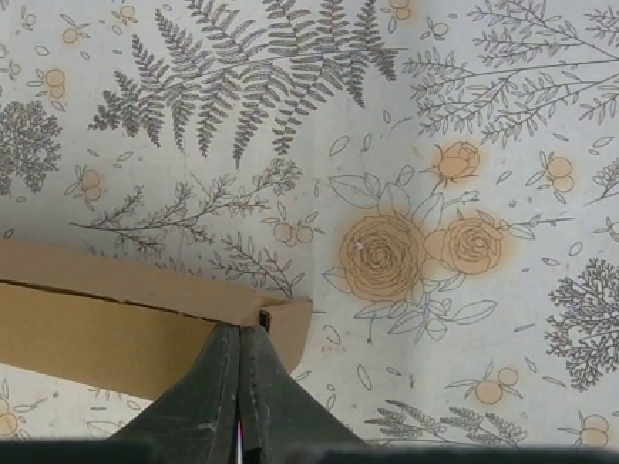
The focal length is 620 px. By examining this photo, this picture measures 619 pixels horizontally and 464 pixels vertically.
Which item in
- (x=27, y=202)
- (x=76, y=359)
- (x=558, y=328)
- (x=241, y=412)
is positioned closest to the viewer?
(x=241, y=412)

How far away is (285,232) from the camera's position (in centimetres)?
30.1

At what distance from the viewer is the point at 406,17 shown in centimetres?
30.9

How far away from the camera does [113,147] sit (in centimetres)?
31.4

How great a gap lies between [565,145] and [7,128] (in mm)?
281

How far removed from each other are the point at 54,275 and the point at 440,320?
18.4 cm

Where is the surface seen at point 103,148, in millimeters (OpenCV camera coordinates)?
(-108, -43, 315)

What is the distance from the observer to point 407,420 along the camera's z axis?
0.29 m

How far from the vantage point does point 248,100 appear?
311 mm

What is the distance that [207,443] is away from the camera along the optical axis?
0.251 feet

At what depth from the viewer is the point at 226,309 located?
161 mm

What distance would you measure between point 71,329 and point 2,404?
0.600 ft

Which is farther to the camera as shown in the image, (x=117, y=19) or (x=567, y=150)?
(x=117, y=19)

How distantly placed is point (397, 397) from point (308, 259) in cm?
7.7

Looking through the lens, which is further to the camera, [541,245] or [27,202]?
[27,202]

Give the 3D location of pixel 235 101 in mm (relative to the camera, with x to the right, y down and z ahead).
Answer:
(-38, -65, 311)

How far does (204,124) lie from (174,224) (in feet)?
0.17

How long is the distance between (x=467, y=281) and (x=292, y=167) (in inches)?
3.88

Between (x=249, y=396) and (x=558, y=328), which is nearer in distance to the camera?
(x=249, y=396)

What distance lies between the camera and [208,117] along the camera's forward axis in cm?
31.2

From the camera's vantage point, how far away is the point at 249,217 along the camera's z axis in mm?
304

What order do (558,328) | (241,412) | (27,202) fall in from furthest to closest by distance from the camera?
(27,202), (558,328), (241,412)

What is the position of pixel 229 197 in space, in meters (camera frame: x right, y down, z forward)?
(-0.040, -0.017, 0.306)
